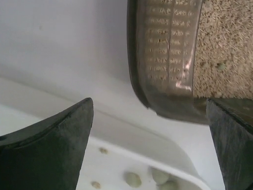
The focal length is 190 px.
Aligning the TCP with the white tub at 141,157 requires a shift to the left.
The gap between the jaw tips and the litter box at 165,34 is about 78 mm.
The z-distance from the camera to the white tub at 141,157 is 232 mm.
